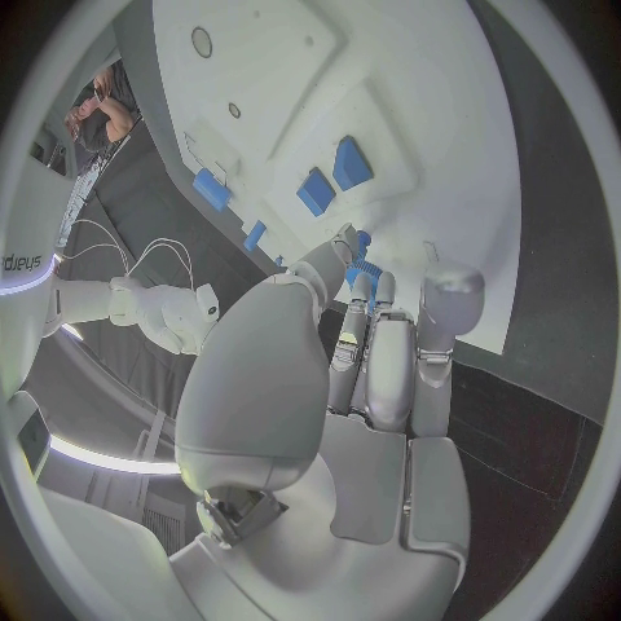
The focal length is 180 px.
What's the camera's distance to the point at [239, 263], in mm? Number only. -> 1190
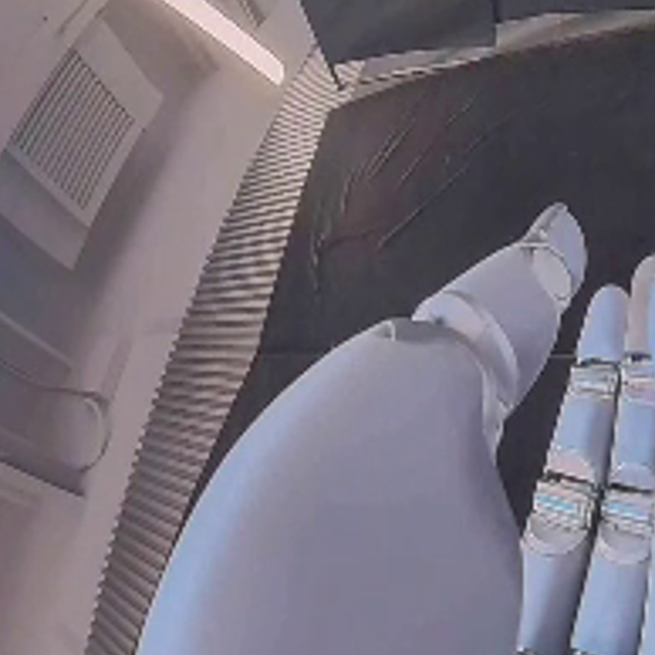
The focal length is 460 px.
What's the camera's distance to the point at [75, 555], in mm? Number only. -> 1537
